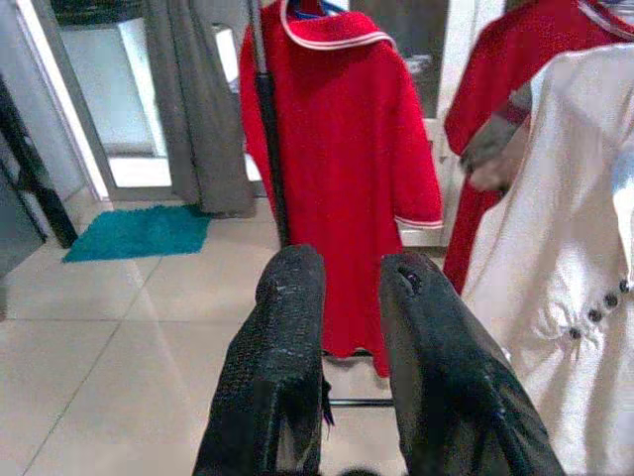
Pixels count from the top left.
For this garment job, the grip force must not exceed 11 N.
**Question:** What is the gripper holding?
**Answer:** Nothing

**Question:** Let me know the depth of the red shirt at (342, 170).
**Answer:** 57.2 cm.

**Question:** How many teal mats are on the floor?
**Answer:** One

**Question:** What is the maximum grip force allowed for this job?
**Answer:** 11 N

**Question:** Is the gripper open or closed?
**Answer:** Partly open

